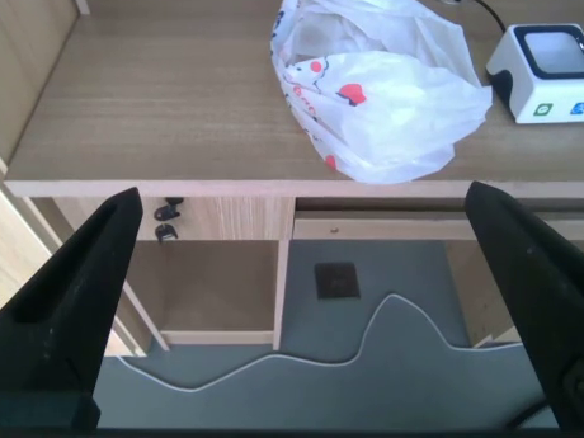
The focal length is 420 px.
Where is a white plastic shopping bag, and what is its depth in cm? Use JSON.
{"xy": [387, 97], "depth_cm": 37.1}
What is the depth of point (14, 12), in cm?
46.5
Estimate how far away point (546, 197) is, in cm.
47.1
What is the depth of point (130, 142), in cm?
47.2
